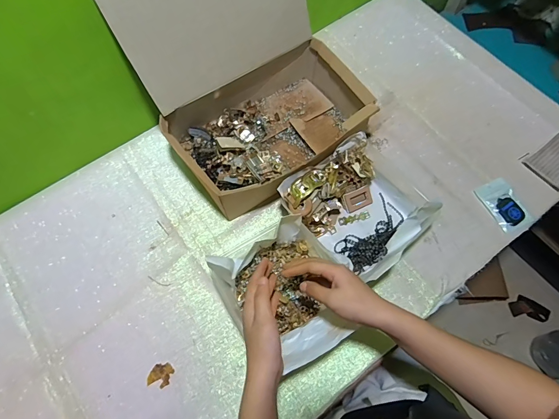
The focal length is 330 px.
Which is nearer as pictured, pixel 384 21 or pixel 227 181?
pixel 227 181

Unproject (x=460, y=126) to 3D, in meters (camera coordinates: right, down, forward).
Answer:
(0.371, -0.171, 0.674)

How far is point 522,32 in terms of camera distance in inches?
37.39

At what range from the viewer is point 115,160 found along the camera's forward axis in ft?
2.148

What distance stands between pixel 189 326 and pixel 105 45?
0.453m

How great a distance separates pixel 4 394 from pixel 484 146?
3.024ft

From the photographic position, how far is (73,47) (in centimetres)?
48.5

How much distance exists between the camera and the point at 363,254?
21.81 inches

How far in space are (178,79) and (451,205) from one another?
1.722 feet

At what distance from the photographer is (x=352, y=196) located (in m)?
0.604

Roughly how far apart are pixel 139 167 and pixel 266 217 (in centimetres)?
26.8

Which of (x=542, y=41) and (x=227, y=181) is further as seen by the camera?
(x=542, y=41)

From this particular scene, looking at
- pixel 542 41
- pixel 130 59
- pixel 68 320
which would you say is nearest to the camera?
pixel 130 59

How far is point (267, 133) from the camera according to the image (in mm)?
665

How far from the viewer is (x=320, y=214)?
56.8cm

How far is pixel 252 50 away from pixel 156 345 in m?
0.520

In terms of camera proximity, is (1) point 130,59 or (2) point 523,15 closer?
(1) point 130,59

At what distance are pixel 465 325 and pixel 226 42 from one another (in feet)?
3.887

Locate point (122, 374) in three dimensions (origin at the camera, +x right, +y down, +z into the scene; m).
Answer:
(-0.241, 0.254, 0.519)

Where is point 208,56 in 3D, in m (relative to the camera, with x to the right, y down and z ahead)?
(-0.119, -0.256, 0.560)

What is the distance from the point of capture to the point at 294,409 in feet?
1.617

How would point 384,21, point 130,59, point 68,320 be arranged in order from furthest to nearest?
point 384,21 > point 68,320 > point 130,59

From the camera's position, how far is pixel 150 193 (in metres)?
0.634
